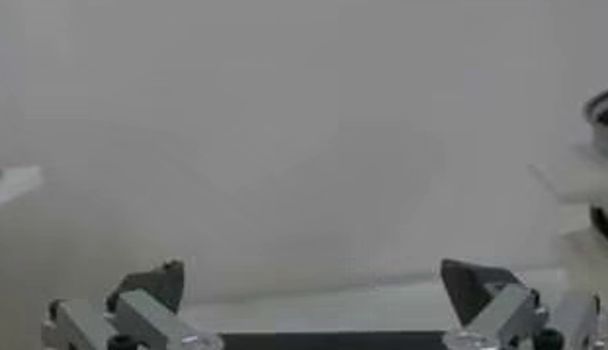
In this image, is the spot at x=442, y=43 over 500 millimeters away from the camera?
yep
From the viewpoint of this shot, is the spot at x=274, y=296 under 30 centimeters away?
nope
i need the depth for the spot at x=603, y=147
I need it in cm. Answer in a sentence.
From where the picture was taken, the spot at x=603, y=147 is about 38.6 centimeters away.
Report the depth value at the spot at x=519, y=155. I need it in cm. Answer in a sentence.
The z-distance from the camera to the spot at x=519, y=155 is 69.9 centimeters.
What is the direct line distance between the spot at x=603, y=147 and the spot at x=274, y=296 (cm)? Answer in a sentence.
A straight line from the spot at x=603, y=147 to the spot at x=274, y=296 would be 47.3 centimeters long.
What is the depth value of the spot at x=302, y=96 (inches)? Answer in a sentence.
The spot at x=302, y=96 has a depth from the camera of 28.1 inches.
